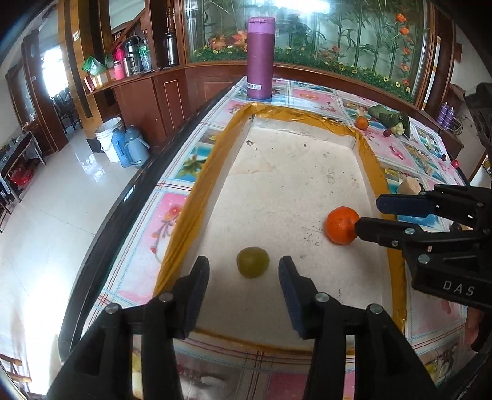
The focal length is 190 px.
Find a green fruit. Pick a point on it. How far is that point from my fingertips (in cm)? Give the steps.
Where the fingertips would meet: pixel (242, 261), depth ≈ 13.1 cm
Green fruit: pixel (252, 262), depth ≈ 13.8 cm
Forward = object depth - fingertip depth = 13.8 - 13.1 = 0.7 cm
Right of the fingertips ≈ 0.7 cm
Down from the fingertips ≈ 0.3 cm
Straight-line distance = sqrt(forward^2 + right^2 + down^2) = sqrt(0.7^2 + 0.7^2 + 0.3^2) = 1.0 cm
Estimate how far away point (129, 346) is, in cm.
5.4
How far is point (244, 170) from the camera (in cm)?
22.4
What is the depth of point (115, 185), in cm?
131.3
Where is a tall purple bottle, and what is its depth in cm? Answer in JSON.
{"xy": [261, 58], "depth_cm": 31.7}
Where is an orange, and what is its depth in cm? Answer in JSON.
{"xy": [341, 225], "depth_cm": 14.7}
